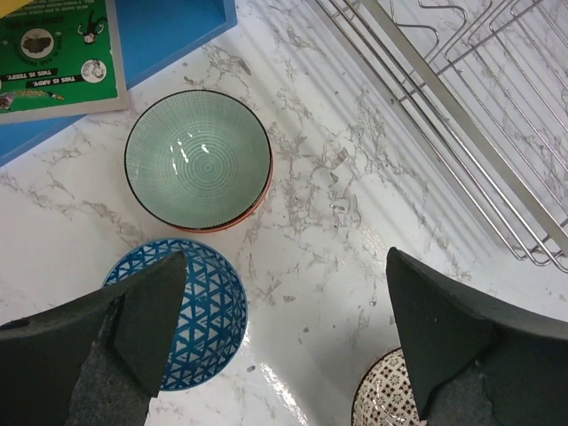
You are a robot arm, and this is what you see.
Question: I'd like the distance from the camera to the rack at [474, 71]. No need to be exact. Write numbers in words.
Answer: thirty-eight centimetres

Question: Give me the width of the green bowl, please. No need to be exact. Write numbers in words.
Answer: eleven centimetres

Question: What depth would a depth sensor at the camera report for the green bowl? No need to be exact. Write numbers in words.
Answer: thirty-one centimetres

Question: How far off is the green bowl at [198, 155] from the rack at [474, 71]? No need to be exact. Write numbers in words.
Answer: thirty-one centimetres

